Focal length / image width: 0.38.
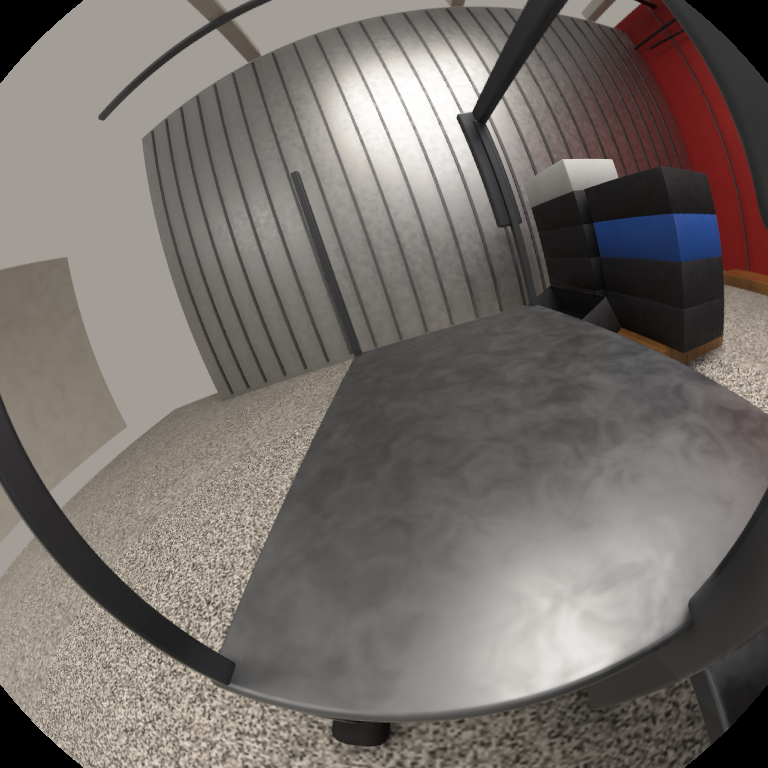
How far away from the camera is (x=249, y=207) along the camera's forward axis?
2394mm

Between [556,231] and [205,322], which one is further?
[205,322]

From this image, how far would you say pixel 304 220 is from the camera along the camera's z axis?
7.975 feet

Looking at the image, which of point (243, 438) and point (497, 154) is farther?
point (243, 438)

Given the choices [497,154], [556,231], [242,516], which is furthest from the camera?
[556,231]

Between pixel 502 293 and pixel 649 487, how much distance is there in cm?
274.0

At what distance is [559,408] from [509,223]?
0.833m

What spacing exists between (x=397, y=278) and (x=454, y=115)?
1835 millimetres

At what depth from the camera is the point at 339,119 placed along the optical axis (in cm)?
201.9

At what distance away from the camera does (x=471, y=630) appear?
0.170 m

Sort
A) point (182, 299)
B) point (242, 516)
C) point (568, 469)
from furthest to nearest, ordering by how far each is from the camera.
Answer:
point (182, 299)
point (242, 516)
point (568, 469)

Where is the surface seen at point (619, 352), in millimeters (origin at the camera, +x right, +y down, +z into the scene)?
(491, -66, 473)

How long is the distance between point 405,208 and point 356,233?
0.514 meters

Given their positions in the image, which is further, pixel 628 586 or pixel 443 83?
pixel 443 83

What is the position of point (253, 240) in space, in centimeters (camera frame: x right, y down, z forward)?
(-132.0, -145.2, 252.9)

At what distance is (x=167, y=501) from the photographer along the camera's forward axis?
1346mm

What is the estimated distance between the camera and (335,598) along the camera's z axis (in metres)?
0.236

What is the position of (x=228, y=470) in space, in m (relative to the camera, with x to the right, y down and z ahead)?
(-0.916, 0.509, 1.514)

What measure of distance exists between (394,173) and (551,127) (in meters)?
1.824

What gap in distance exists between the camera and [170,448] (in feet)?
7.407

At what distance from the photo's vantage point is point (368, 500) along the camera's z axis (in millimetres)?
367

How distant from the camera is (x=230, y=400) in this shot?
10.320ft

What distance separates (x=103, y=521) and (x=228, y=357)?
2206 mm
